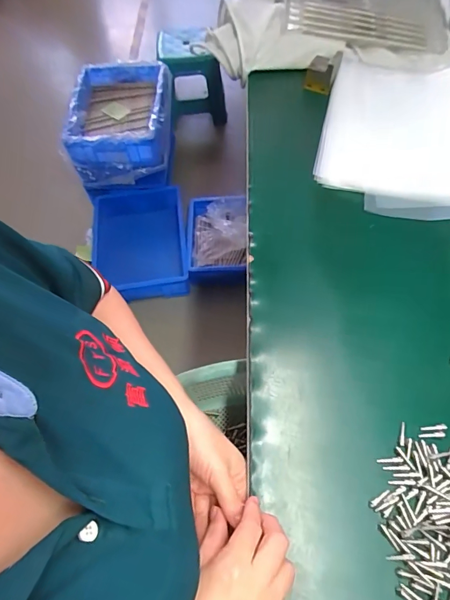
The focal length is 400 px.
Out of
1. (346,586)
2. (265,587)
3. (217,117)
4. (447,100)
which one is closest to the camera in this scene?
(265,587)

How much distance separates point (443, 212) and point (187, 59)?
3.568 feet

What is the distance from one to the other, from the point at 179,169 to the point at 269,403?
146.2cm

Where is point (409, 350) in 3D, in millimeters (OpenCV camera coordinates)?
(205, 56, 450)

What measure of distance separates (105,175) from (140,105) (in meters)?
0.253

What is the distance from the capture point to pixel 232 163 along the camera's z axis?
64.26 inches

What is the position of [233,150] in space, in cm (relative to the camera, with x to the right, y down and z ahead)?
(3.3, -59.0, 158.7)

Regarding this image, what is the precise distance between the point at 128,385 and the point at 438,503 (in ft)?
0.998

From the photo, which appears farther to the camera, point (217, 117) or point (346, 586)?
point (217, 117)

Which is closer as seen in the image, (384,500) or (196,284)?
(384,500)

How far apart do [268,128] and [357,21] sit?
8.26 inches

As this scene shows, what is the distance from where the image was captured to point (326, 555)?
1.179 ft

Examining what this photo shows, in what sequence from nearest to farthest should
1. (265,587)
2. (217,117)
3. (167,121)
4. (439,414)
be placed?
(265,587) < (439,414) < (167,121) < (217,117)

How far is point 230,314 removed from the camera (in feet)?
4.043

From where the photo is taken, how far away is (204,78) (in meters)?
1.327

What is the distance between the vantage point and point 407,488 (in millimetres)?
378

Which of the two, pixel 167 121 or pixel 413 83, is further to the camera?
pixel 167 121

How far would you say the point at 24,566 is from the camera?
0.587ft

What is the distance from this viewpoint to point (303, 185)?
68.7 cm

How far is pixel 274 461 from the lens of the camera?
39.5cm

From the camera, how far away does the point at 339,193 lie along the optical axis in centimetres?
55.6

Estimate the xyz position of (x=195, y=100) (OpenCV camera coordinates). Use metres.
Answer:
(-0.107, -0.717, 1.447)

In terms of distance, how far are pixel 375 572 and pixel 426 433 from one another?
135 mm
